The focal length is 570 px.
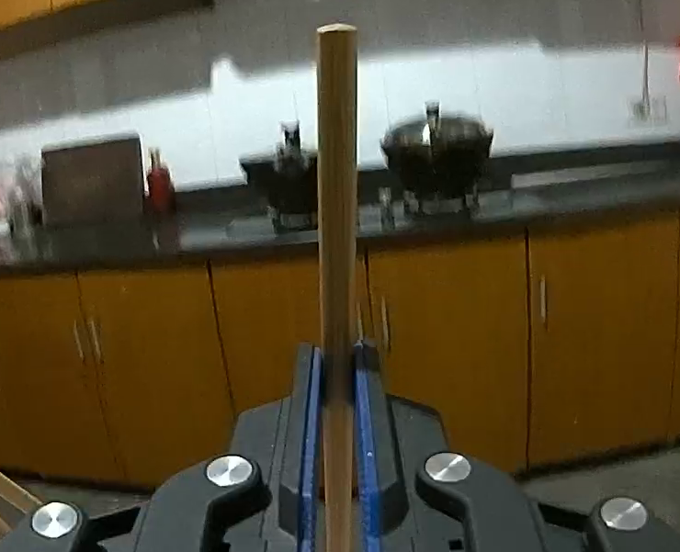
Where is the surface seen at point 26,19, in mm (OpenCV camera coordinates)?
(-1001, -785, 1460)

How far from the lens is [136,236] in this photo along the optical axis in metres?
1.60

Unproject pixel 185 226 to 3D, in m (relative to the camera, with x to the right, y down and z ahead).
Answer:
(-0.460, -0.143, 1.639)

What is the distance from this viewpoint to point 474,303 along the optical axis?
133.4cm

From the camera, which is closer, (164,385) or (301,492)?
(301,492)

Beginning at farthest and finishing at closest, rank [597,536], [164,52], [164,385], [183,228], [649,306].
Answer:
[164,52], [183,228], [164,385], [649,306], [597,536]

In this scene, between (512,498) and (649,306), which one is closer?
(512,498)

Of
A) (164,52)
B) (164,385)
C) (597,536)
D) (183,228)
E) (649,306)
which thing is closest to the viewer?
(597,536)

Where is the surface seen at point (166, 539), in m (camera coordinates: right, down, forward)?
(-0.022, 0.035, 0.066)

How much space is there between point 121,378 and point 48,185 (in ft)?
2.88

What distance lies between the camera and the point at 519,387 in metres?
1.38

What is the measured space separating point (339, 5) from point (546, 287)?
1127 mm

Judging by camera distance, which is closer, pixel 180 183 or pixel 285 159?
pixel 285 159

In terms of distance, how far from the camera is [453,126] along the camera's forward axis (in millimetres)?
1425

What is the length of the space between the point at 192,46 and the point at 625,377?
1715mm

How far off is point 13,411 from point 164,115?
44.56 inches

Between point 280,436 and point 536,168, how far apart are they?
6.061ft

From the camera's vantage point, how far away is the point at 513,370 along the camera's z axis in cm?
137.0

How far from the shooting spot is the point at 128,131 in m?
1.89

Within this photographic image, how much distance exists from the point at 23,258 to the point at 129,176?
1.753 feet

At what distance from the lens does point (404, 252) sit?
131.8 centimetres

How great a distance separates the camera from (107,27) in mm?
1747

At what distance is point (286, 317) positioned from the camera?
1.38m
